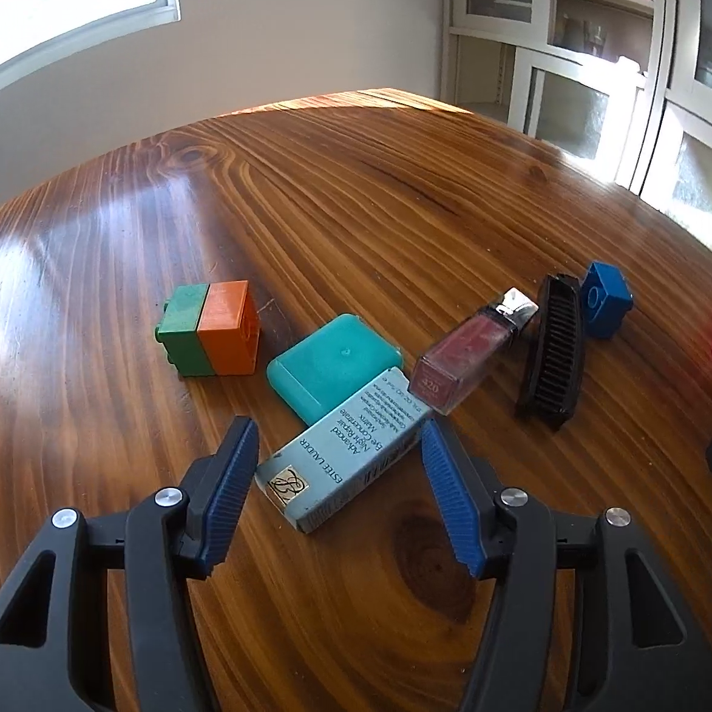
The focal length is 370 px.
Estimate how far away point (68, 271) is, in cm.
23.9
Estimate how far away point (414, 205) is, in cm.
27.6
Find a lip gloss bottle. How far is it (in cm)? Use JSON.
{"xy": [456, 362], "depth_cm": 12.2}
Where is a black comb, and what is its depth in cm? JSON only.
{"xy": [554, 365], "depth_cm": 15.0}
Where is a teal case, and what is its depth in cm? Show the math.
Pixel: (345, 354)
Edge pixels: (282, 398), (379, 335)
Size in the image = √((379 - 282)² + (398 - 335)²) = 116 px
Physical size ≈ 4.9 cm
Distance from the camera = focal length × physical size / size in the image = 370 × 4.9 / 116 = 15.6 cm
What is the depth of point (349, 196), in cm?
28.7
